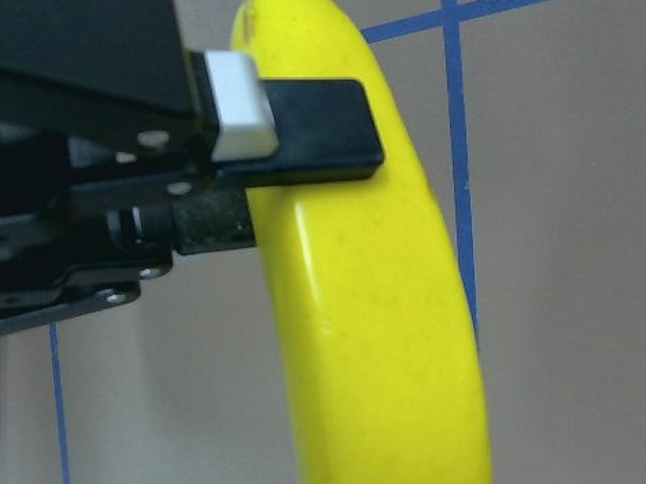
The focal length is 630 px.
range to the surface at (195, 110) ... 10.5 cm
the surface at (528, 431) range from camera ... 37.1 cm
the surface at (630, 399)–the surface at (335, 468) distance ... 28.8 cm
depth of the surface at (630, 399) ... 34.2 cm
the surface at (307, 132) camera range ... 12.4 cm
